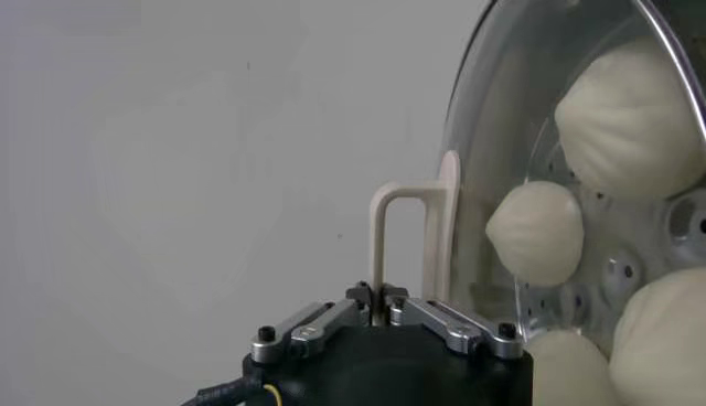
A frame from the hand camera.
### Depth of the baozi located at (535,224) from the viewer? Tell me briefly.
Approximately 24.8 cm.

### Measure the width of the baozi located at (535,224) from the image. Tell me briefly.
Best guess: 6.7 cm.

